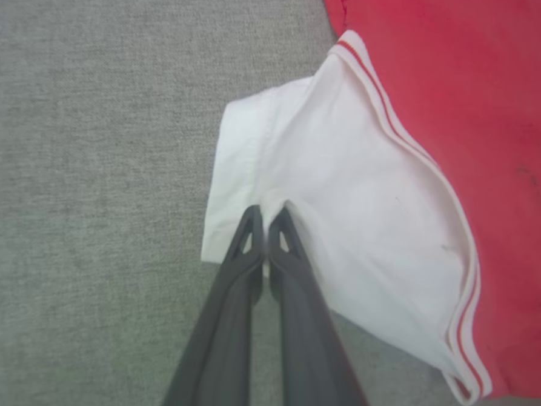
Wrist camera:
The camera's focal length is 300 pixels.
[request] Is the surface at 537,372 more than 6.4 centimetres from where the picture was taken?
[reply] Yep
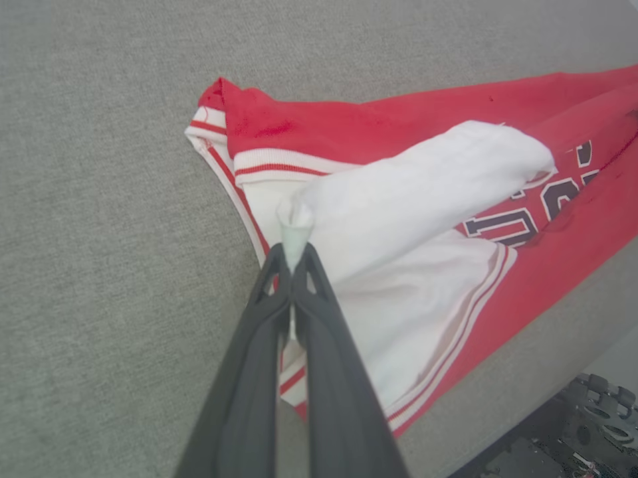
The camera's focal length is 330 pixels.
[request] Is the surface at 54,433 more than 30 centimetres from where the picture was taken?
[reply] Nope
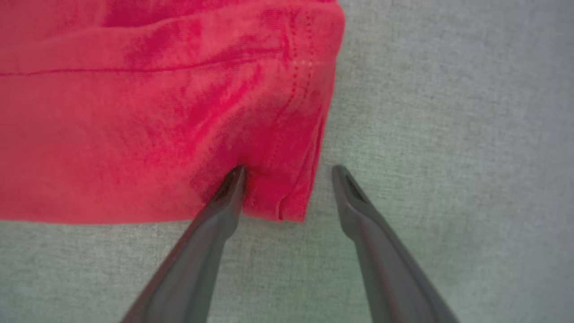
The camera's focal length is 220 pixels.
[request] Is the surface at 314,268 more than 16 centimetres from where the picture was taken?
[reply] Nope
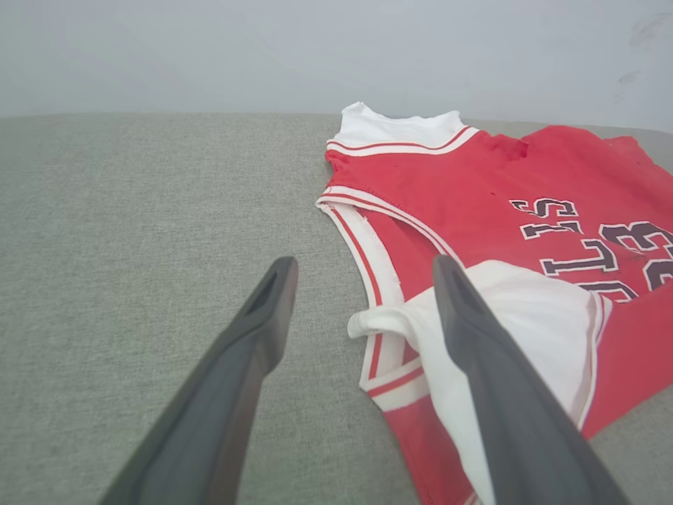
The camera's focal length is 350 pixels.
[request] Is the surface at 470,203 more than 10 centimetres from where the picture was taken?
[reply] Yep
